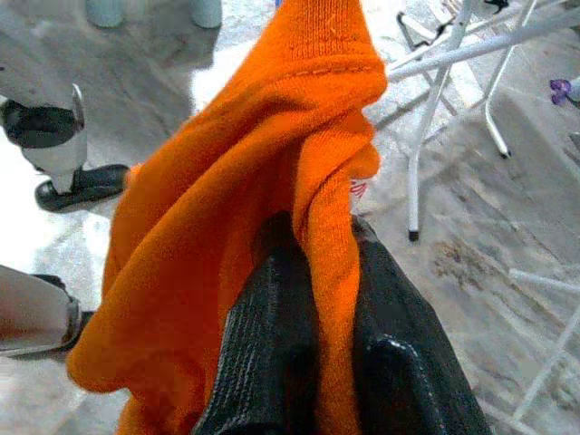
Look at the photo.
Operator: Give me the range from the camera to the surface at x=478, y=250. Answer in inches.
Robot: 40.1 inches.
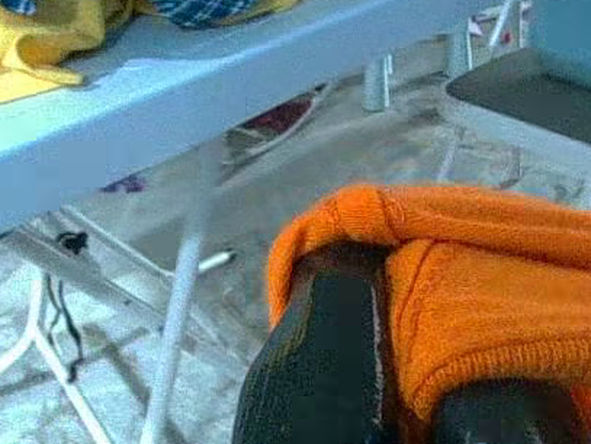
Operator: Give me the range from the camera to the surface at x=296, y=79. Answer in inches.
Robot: 14.8 inches.
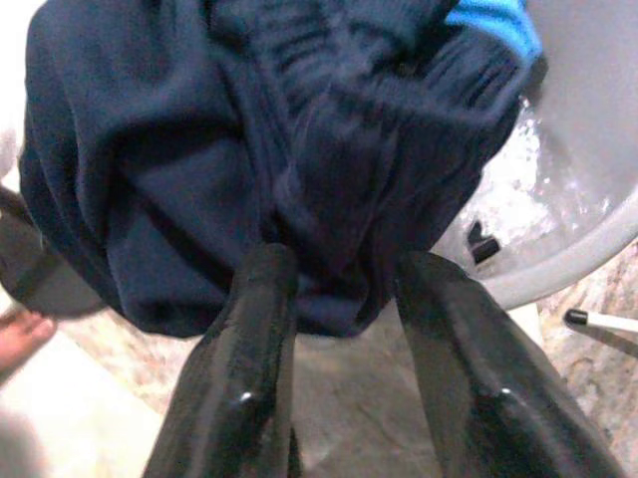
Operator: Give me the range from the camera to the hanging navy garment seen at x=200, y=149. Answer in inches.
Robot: 4.5 inches.
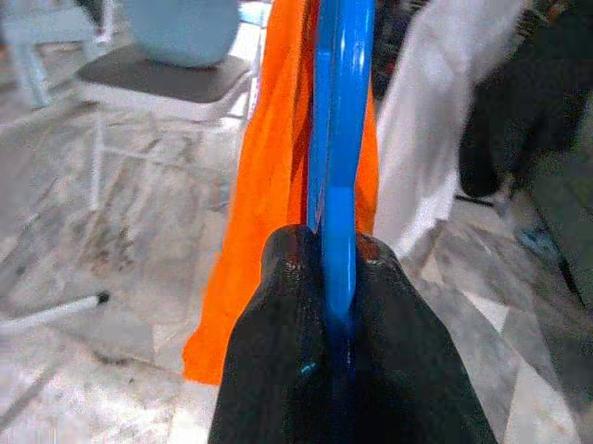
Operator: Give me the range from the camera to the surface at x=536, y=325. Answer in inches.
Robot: 40.3 inches.
